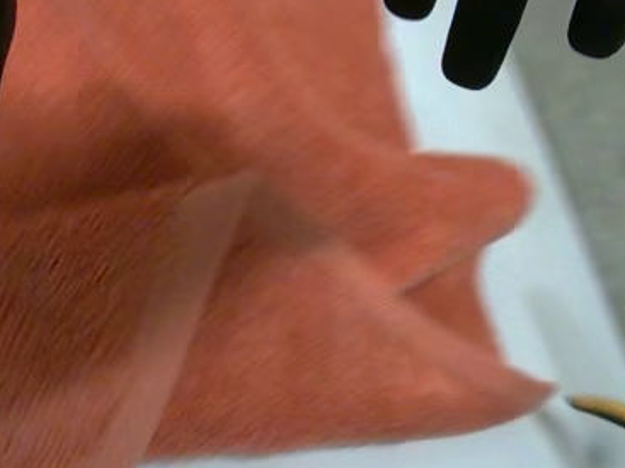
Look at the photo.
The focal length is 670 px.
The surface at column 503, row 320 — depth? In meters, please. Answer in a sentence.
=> The camera is 0.437m from the surface at column 503, row 320.
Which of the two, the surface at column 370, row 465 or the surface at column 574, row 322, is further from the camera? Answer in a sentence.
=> The surface at column 574, row 322 sits farther back.
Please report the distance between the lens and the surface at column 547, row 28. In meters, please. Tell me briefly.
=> Around 0.615m.
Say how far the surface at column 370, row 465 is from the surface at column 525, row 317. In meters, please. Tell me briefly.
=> Roughly 0.225m in a straight line.
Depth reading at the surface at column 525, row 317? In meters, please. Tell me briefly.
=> Looks like 0.467m.
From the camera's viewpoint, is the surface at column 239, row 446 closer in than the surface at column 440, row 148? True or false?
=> true
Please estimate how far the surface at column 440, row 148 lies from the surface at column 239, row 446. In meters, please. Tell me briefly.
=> About 0.294m apart.
